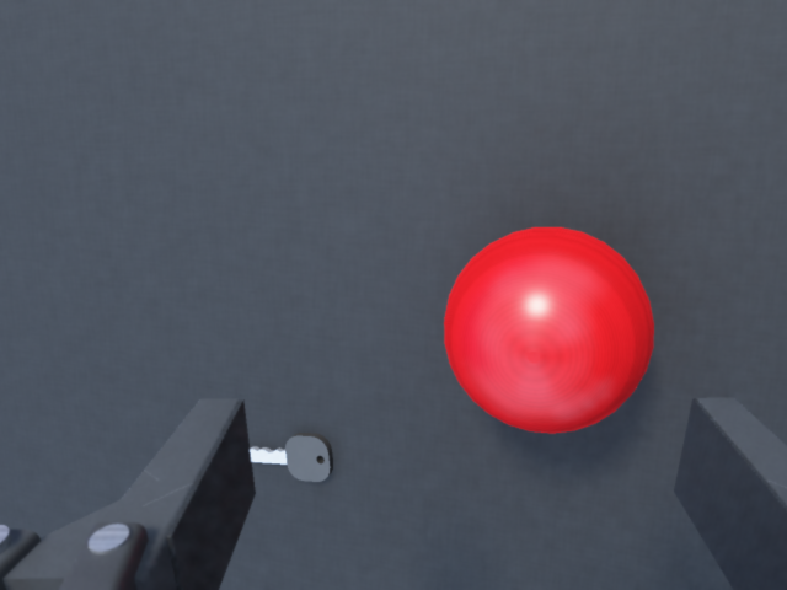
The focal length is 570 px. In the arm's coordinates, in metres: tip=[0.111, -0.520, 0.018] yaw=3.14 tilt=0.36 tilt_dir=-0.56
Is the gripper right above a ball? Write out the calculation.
Ball: pixel (549, 330)
Going straight down, the gripper lands at: (507, 369)
Gap right in the image ≈ 0.011 m
Gap up in the image ≈ 0.012 m
Image right, in the arm's axes = (cos(yaw), sin(yaw)) = (cos(3.14), sin(3.14)) = (-1.000, 0.002)
Image up, in the arm's axes = (-sin(yaw), cos(yaw)) = (-0.002, -1.000)
Move = gap right × image right + gap up × image up = 0.011 × (-1.000, 0.002) + 0.012 × (-0.002, -1.000) = (-0.011, -0.012) m
Target = tip + move = (0.111, -0.520) + (-0.011, -0.012) = (0.100, -0.532) m
Length of the move = √((-0.011)² + (-0.012)²) = 0.016 m
Lined up (within 0.02 m)? 0.016 < 0.02, so yes
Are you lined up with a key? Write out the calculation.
Key: pixel (300, 456)
Going straight down, the gripper lands at: (507, 369)
Gap right in the image ≈ -0.103 m
Gap up in the image ≈ -0.071 m
Image right, in the arm's axes = (cos(yaw), sin(yaw)) = (cos(3.14), sin(3.14)) = (-1.000, 0.002)
Image up, in the arm's axes = (-sin(yaw), cos(yaw)) = (-0.002, -1.000)
Move = gap right × image right + gap up × image up = -0.103 × (-1.000, 0.002) + (-0.071) × (-0.002, -1.000) = (0.103, 0.071) m
Target = tip + move = (0.111, -0.520) + (0.103, 0.071) = (0.214, -0.449) m
Length of the move = √(0.103² + 0.071²) = 0.125 m
Lined up (within 0.02 m)? 0.125 ≥ 0.02, so no
